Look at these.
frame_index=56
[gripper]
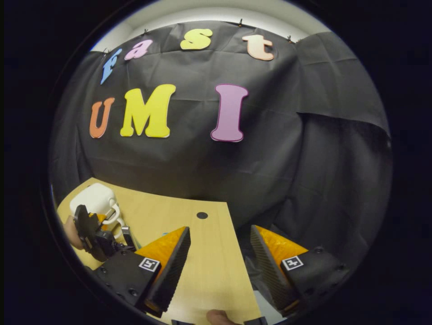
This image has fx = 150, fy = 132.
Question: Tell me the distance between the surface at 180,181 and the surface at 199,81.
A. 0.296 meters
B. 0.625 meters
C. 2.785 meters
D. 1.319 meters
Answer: B

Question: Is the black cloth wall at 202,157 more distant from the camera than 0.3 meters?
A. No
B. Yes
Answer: B

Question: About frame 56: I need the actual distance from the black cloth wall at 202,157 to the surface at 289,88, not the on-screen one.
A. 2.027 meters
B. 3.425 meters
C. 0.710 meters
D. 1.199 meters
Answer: C

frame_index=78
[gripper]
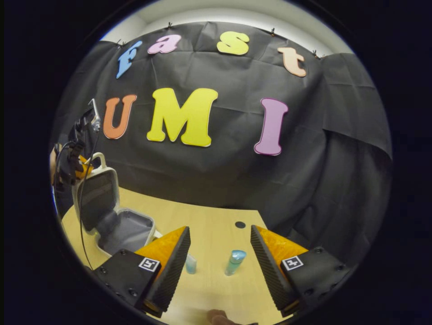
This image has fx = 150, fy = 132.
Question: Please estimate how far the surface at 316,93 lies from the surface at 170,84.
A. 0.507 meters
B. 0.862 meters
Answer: B

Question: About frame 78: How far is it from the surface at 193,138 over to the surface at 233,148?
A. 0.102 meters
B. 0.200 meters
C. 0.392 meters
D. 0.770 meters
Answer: B

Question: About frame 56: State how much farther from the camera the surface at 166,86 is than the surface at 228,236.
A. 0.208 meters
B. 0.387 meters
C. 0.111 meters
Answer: C

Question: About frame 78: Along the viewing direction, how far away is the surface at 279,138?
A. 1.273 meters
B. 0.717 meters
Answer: B

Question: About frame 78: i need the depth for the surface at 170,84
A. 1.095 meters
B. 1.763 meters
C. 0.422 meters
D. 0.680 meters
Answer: D

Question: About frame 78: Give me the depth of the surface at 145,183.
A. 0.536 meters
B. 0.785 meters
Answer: B

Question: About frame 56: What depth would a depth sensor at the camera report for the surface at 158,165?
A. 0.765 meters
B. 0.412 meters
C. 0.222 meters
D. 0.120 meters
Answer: A

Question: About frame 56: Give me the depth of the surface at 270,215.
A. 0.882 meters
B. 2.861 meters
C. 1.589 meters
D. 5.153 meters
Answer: A

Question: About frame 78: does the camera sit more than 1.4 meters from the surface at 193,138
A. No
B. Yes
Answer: A

